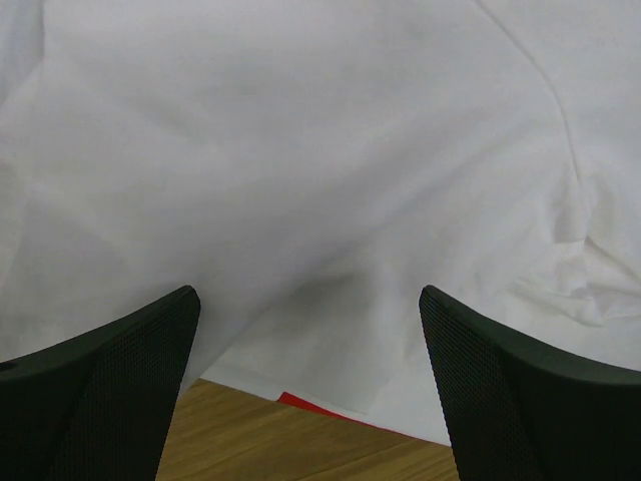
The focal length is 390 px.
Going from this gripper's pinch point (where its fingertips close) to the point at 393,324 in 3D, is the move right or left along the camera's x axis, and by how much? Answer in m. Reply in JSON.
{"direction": "right", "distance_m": 0.041}

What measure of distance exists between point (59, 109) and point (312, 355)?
14.2 centimetres

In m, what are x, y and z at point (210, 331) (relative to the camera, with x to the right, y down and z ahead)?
(-0.049, 0.037, 0.170)

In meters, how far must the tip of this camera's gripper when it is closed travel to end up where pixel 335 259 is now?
0.033

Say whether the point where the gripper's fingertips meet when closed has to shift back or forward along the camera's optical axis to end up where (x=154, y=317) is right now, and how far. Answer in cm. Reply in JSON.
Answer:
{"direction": "back", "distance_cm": 3.7}

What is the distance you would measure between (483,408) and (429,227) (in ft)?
0.343

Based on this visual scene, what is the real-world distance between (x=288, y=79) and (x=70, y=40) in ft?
0.247

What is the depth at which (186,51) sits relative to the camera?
0.141 m

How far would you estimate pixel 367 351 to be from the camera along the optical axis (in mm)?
194

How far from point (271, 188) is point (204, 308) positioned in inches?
2.29

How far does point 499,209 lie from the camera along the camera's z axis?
191 mm

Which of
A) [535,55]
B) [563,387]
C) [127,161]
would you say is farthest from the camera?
[535,55]

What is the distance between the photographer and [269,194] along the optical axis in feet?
0.531

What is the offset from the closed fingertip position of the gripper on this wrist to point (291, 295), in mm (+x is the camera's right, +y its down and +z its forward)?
(-8, 4, 27)

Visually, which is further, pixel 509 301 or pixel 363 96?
pixel 509 301

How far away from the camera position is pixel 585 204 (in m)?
0.203

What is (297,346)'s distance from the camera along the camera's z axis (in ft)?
0.602

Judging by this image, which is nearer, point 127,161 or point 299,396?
point 127,161

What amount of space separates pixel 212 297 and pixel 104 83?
0.294ft

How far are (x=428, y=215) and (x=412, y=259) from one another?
0.022 m

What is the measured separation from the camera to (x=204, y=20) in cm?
14.0

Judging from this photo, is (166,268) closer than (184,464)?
Yes

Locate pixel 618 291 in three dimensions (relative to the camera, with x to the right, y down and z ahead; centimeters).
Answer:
(17.1, 2.6, 22.4)

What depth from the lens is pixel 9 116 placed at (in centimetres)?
13.2

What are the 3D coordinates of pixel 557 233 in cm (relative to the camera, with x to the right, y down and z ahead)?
(12.2, -0.6, 20.3)

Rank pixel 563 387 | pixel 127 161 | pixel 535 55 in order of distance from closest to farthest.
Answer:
pixel 563 387, pixel 127 161, pixel 535 55

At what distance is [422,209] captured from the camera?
181 mm
